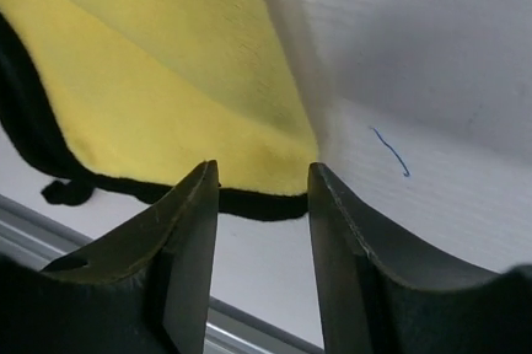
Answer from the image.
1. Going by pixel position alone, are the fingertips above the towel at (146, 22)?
Nope.
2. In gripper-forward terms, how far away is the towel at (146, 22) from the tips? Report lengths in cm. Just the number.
4.7
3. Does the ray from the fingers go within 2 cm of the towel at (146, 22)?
Nope.
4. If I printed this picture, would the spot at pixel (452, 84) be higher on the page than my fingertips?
Yep.
